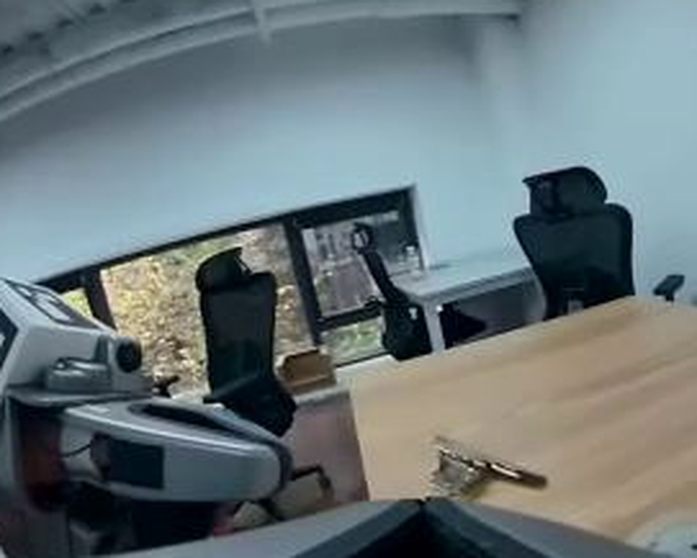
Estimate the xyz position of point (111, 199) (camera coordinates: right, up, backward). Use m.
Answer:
(-1.697, 0.579, -2.670)

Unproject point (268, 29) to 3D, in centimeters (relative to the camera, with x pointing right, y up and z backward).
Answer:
(-50.5, 146.2, -214.5)

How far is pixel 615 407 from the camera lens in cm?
42.6

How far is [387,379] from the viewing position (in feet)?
2.485

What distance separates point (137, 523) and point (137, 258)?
3.000 metres

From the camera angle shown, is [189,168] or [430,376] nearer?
[430,376]

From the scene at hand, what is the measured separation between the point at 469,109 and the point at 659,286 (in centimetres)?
187.7

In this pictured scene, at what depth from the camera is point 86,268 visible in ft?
9.027

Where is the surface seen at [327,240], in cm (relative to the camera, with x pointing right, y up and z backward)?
(-15.6, 28.9, -295.0)

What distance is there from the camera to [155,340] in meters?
2.853

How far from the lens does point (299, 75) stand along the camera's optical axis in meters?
2.614

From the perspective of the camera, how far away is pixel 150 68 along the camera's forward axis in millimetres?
2578

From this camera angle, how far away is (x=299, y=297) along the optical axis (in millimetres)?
2989

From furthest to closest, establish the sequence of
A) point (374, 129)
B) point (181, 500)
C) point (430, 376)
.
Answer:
point (374, 129)
point (430, 376)
point (181, 500)

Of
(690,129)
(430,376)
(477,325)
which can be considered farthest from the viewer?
(477,325)

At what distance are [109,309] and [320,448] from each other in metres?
1.918

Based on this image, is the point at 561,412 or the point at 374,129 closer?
the point at 561,412

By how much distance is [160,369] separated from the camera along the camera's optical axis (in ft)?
9.430

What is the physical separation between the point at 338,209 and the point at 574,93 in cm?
175.2

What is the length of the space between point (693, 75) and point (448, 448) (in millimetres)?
1799

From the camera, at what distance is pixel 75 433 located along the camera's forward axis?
16.0cm

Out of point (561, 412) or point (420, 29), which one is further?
point (420, 29)

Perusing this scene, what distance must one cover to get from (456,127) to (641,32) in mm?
1417
